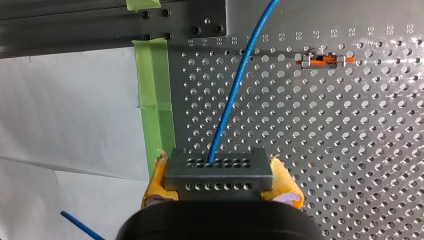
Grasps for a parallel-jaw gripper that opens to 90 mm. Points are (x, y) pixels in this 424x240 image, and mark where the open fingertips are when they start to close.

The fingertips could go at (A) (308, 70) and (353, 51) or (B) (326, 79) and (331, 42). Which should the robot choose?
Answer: B

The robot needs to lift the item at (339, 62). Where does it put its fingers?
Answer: [[325, 76], [328, 45]]

